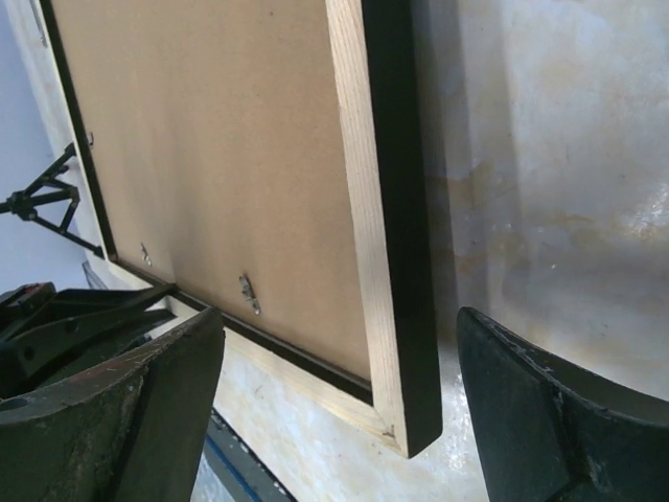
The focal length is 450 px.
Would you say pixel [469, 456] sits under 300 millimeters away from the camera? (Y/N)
Y
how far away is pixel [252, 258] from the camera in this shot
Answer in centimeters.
~24.9 centimeters
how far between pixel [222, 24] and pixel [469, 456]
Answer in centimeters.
~22.8 centimeters
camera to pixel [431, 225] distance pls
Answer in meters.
~0.171 meters
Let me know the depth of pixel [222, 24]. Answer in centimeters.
~21.5 centimeters
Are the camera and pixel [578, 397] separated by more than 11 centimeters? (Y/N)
N
